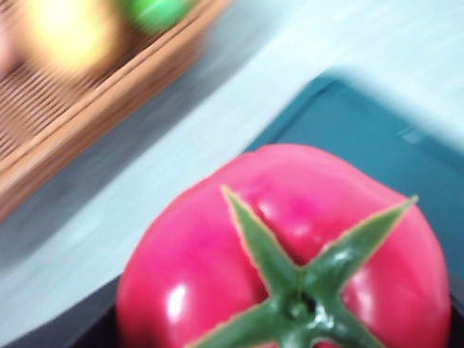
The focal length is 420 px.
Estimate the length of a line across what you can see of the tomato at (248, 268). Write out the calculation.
True span ≈ 6.7 cm
Endpoints: (125, 268), (445, 268)
Span in the image = 445 - 125 = 320 px
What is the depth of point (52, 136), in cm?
25.4
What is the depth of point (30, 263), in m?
0.285
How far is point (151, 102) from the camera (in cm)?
33.5
